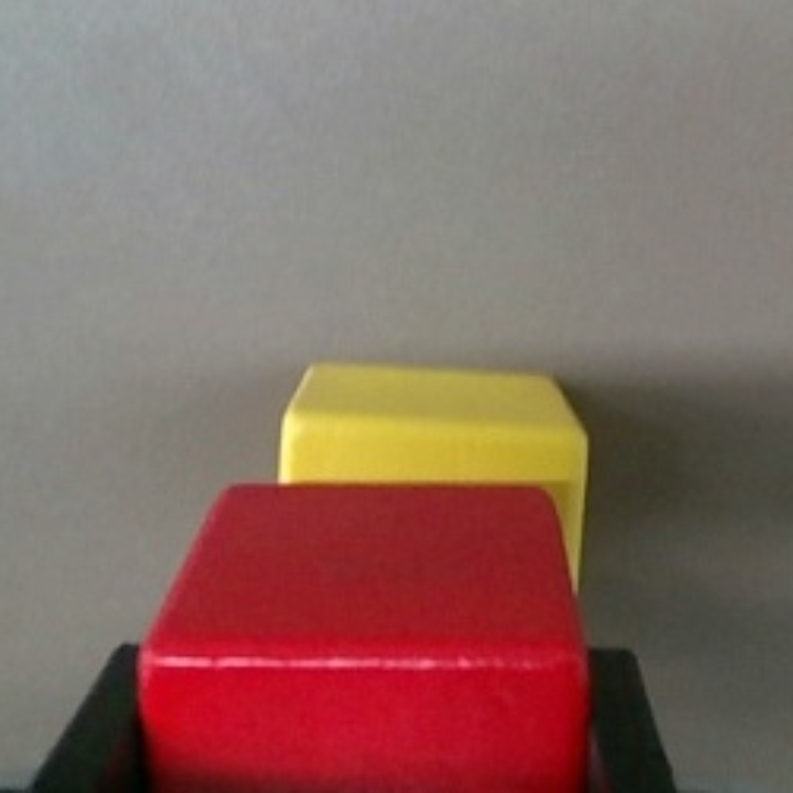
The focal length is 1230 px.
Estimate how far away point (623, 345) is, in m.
0.240
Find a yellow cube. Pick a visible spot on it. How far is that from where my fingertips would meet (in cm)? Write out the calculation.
Where the fingertips would meet: at (372, 713), depth ≈ 16.4 cm
Yellow cube: at (437, 424), depth ≈ 19.3 cm
Forward = object depth - fingertip depth = 19.3 - 16.4 = 2.9 cm
Right of the fingertips ≈ 0.9 cm
Down from the fingertips ≈ -3.5 cm
Straight-line distance = √(forward² + right² + down²) = √(2.9² + 0.9² + (-3.5)²) = 4.6 cm
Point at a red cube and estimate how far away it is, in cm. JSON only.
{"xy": [358, 744], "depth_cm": 13.4}
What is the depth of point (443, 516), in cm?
16.6
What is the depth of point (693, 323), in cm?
24.0
